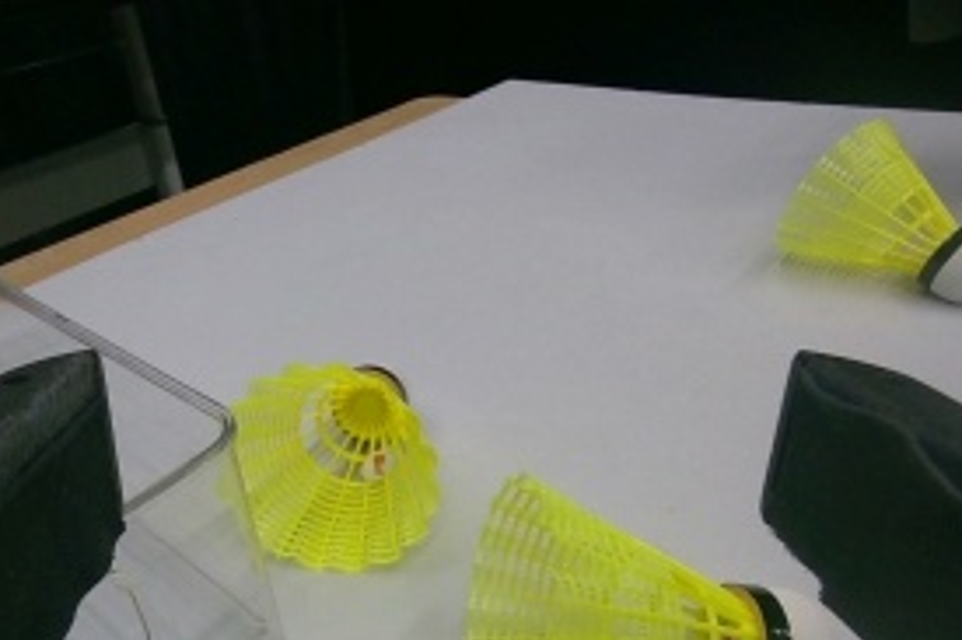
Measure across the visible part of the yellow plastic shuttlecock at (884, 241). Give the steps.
Physical size ≈ 7.0 cm
Endpoints: (816, 166), (931, 293)
Size in pixels = sqrt((931 - 816)^2 + (293 - 166)^2) = 171 px
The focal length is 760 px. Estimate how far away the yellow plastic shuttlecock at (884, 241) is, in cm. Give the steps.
Depth = focal length * physical size / size in pixels = 760 * 7.0 / 171 = 31.1 cm
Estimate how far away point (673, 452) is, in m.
0.256
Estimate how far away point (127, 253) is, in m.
0.441
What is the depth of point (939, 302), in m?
0.317
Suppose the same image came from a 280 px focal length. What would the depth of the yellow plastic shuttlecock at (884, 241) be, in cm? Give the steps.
Depth = focal length * physical size / size in pixels = 280 * 7.0 / 171 = 11.5 cm
